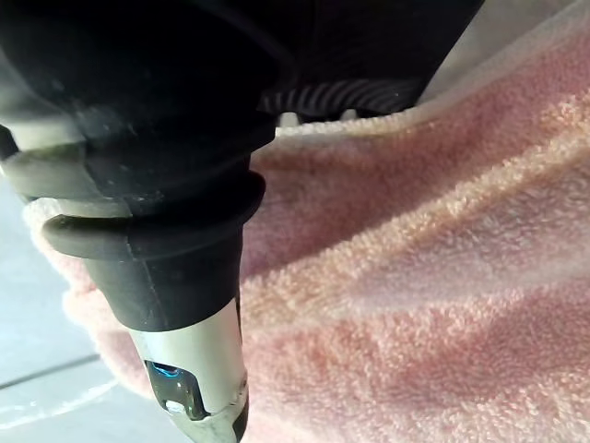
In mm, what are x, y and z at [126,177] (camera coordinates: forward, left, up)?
(44, 25, 9)

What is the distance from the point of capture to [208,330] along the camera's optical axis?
0.211 feet

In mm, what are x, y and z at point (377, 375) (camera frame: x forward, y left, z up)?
(98, -32, -50)

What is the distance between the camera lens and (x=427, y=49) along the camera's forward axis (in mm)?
70

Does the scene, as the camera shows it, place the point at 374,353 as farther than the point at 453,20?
Yes

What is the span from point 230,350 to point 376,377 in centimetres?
5.7

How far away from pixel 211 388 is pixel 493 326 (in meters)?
0.088

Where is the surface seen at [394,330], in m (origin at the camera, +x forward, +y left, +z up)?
(0.095, -0.036, -0.034)

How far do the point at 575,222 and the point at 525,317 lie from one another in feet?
0.107

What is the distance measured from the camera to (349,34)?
0.066 meters

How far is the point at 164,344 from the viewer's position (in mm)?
64

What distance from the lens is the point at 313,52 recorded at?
7.0 cm

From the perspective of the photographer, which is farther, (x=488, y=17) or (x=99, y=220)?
(x=488, y=17)

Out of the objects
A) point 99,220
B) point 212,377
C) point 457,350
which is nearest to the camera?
point 99,220

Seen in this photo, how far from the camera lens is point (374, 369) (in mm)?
98

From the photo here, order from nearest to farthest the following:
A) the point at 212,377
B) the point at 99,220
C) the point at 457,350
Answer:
1. the point at 99,220
2. the point at 212,377
3. the point at 457,350

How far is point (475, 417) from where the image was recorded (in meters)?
0.090

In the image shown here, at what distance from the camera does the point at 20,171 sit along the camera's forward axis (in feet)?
0.134

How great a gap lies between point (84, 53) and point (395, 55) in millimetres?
70

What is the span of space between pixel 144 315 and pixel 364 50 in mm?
81

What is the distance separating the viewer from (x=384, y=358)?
0.317 feet

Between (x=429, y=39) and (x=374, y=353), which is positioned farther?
(x=374, y=353)
